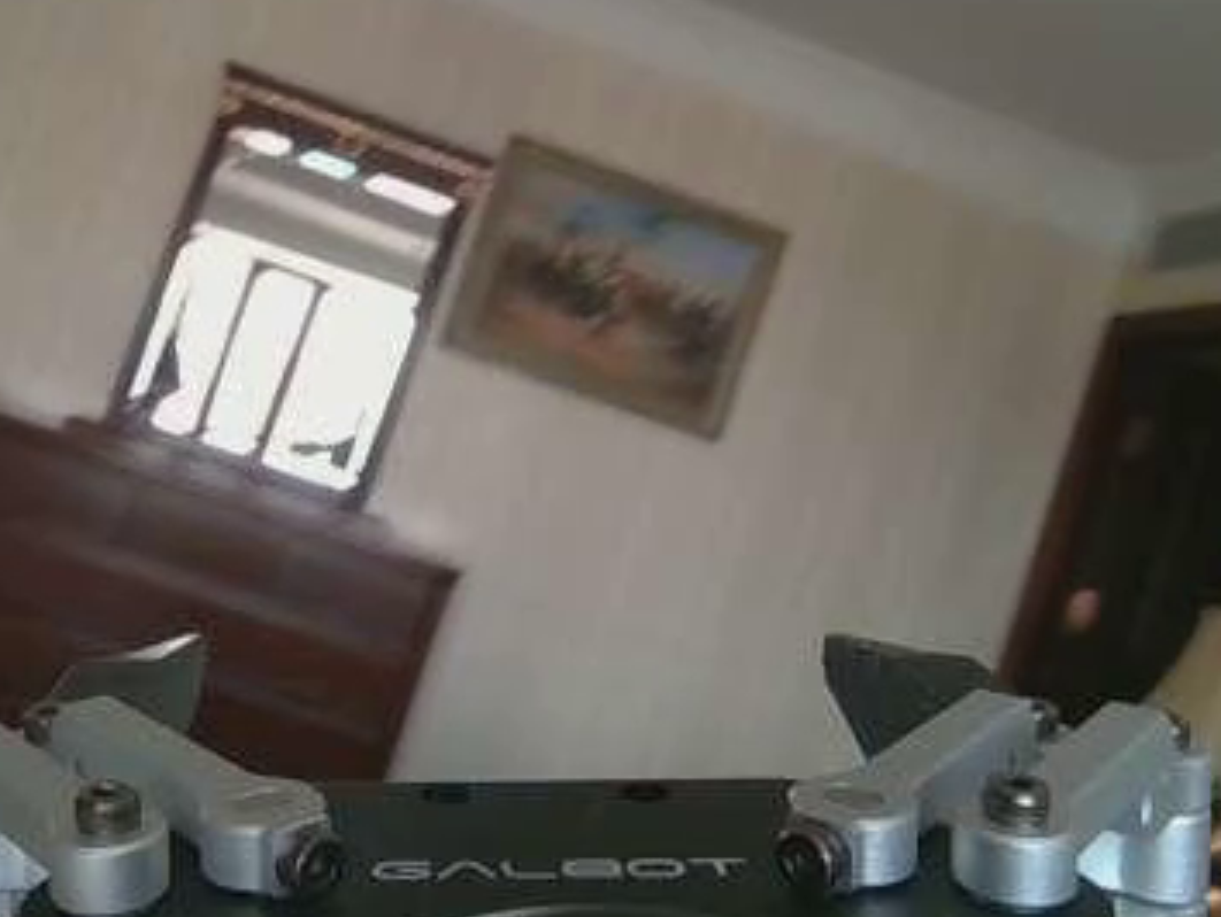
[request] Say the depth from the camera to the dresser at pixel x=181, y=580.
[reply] Approximately 294.6 cm
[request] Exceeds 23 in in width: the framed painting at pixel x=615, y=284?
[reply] Yes
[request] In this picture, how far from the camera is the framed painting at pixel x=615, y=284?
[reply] Approximately 353.0 cm
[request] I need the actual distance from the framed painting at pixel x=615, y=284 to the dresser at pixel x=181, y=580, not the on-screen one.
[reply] Approximately 134.8 cm
